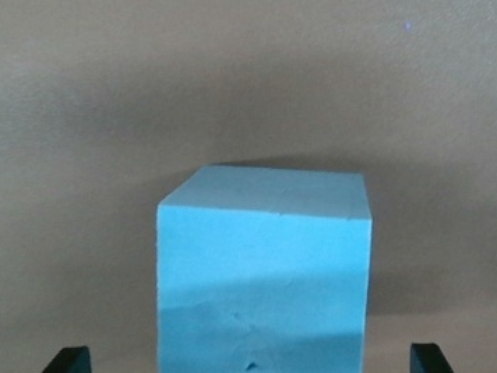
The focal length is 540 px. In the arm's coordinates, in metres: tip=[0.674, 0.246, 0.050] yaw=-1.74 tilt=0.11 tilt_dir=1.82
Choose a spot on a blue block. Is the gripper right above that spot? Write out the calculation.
Blue block: pixel (264, 288)
Where the gripper would land: (251, 354)
Offset right in the picture ≈ 0.006 m
Offset up in the picture ≈ 0.028 m
Picture right, in the arm's axes = (cos(yaw), sin(yaw)) = (cos(-1.74), sin(-1.74)) = (-0.168, -0.986)
Picture up, in the arm's axes = (-sin(yaw), cos(yaw)) = (0.986, -0.168)
Move = offset right × picture right + offset up × picture up = 0.006 × (-0.168, -0.986) + 0.028 × (0.986, -0.168) = (0.027, -0.011) m
Target = tip + move = (0.674, 0.246) + (0.027, -0.011) = (0.701, 0.235) m
Length of the move = √(0.027² + (-0.011)²) = 0.029 m
Lined up (within 0.02 m)? 0.029 ≥ 0.02, so no
